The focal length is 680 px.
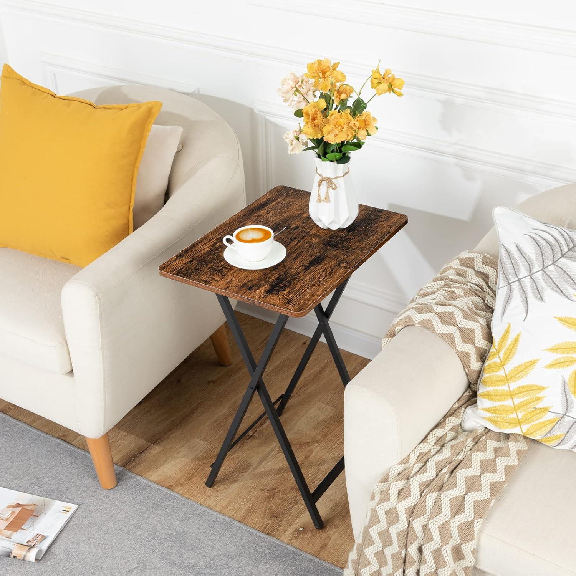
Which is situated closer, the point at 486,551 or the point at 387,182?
the point at 486,551

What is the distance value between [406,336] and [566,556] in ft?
1.65

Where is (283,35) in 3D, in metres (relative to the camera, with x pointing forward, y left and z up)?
(2.05, 0.01, 0.76)

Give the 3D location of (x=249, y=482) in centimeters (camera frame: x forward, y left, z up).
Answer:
(188, 11, -54)

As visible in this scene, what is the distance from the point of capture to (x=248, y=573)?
1635mm

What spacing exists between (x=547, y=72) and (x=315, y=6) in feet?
2.22

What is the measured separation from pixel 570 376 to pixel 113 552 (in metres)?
1.16

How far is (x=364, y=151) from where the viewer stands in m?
2.07

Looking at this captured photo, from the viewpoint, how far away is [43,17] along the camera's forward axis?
8.43 feet

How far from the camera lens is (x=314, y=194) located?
1.70 meters

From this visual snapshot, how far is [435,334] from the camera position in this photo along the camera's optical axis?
1431mm

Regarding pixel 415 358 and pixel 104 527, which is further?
pixel 104 527

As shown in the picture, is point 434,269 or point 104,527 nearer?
point 104,527

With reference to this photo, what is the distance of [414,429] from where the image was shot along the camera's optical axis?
131 centimetres

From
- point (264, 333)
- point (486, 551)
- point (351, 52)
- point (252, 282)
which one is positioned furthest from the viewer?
point (264, 333)

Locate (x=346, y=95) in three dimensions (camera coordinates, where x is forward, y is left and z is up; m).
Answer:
(1.55, -0.13, 0.44)

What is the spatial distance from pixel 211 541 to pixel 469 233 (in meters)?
1.12

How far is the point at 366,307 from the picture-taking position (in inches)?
90.7

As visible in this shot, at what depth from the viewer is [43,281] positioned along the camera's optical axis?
1855mm

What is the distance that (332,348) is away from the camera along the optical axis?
1.89 m

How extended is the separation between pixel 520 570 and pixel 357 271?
4.05 ft

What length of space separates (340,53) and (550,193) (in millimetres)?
739

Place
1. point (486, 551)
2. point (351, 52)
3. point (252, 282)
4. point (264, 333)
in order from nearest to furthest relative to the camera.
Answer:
point (486, 551) < point (252, 282) < point (351, 52) < point (264, 333)
